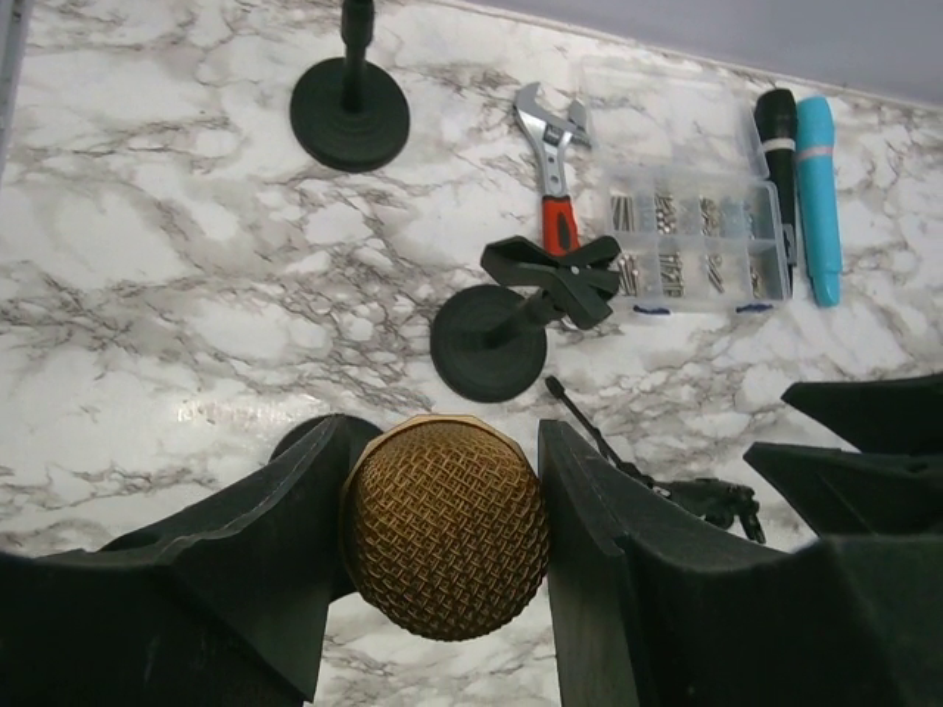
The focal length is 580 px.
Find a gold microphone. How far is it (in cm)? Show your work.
Location: (444, 514)
Opposite edges: (444, 417), (444, 639)
Size in pixels = 639 - 417 = 222 px
Physical size ≈ 4.6 cm
Distance = focal length · physical size / size in pixels = 580 · 4.6 / 222 = 12.0 cm
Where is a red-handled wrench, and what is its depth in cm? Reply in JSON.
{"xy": [551, 133], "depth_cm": 57.5}
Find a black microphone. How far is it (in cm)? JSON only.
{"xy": [774, 114], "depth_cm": 62.3}
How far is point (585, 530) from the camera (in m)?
0.08
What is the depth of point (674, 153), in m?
0.62
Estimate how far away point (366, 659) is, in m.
0.47
